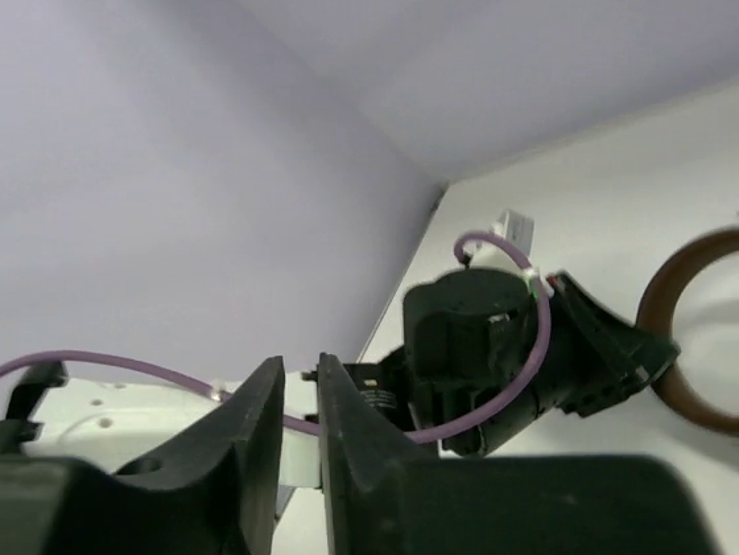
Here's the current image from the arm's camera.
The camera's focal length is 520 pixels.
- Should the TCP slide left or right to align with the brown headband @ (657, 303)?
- The brown headband @ (657, 303)? right.
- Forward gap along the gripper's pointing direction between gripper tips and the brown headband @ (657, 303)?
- About 17.0 centimeters along the axis.
